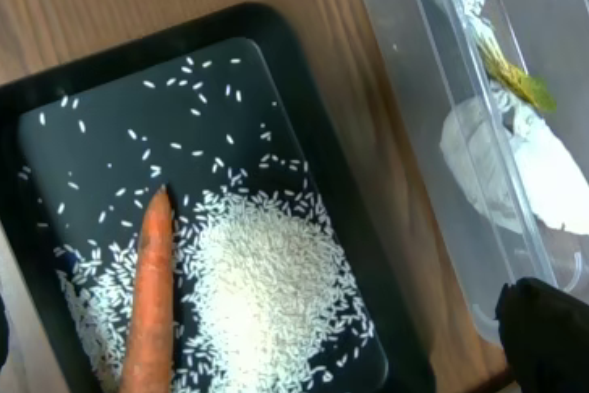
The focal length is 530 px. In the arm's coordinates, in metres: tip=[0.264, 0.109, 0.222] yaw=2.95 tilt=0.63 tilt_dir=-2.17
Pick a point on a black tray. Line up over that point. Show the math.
Black tray: pixel (243, 33)
Going straight down, the gripper lands at: (141, 224)
Offset right in the picture ≈ 0.060 m
Offset up in the picture ≈ 0.120 m
Picture right, in the arm's axes = (cos(yaw), sin(yaw)) = (cos(2.95), sin(2.95)) = (-0.982, 0.190)
Picture up, in the arm's axes = (-sin(yaw), cos(yaw)) = (-0.190, -0.982)
Move = offset right × picture right + offset up × picture up = 0.060 × (-0.982, 0.190) + 0.120 × (-0.190, -0.982) = (-0.082, -0.106) m
Target = tip + move = (0.264, 0.109) + (-0.082, -0.106) = (0.182, 0.003) m
Length of the move = √((-0.082)² + (-0.106)²) = 0.134 m
Already lined up (within 0.02 m)? 0.134 ≥ 0.02, so no
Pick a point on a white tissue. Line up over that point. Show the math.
White tissue: pixel (567, 204)
Going straight down, the gripper lands at: (141, 224)
Offset right in the picture ≈ 0.272 m
Offset up in the picture ≈ 0.012 m
Picture right, in the arm's axes = (cos(yaw), sin(yaw)) = (cos(2.95), sin(2.95)) = (-0.982, 0.190)
Picture up, in the arm's axes = (-sin(yaw), cos(yaw)) = (-0.190, -0.982)
Move = offset right × picture right + offset up × picture up = 0.272 × (-0.982, 0.190) + 0.012 × (-0.190, -0.982) = (-0.269, 0.040) m
Target = tip + move = (0.264, 0.109) + (-0.269, 0.040) = (-0.005, 0.149) m
Length of the move = √((-0.269)² + 0.040²) = 0.272 m
Already lined up (within 0.02 m)? 0.272 ≥ 0.02, so no
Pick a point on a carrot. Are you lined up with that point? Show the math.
Carrot: pixel (151, 340)
Going straight down, the gripper lands at: (141, 224)
Offset right in the picture ≈ 0.006 m
Offset up in the picture ≈ -0.062 m
Picture right, in the arm's axes = (cos(yaw), sin(yaw)) = (cos(2.95), sin(2.95)) = (-0.982, 0.190)
Picture up, in the arm's axes = (-sin(yaw), cos(yaw)) = (-0.190, -0.982)
Move = offset right × picture right + offset up × picture up = 0.006 × (-0.982, 0.190) + (-0.062) × (-0.190, -0.982) = (0.006, 0.062) m
Target = tip + move = (0.264, 0.109) + (0.006, 0.062) = (0.270, 0.171) m
Length of the move = √(0.006² + 0.062²) = 0.062 m
Lined up (within 0.02 m)? 0.062 ≥ 0.02, so no
